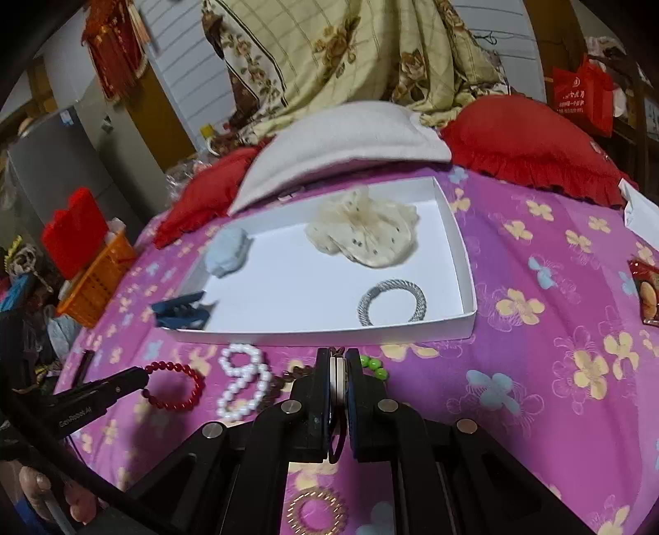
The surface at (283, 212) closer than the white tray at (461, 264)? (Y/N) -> N.
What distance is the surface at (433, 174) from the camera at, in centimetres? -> About 33.2 cm.
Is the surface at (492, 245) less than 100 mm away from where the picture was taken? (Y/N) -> N.
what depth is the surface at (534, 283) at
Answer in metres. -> Roughly 0.171 m from the viewpoint.
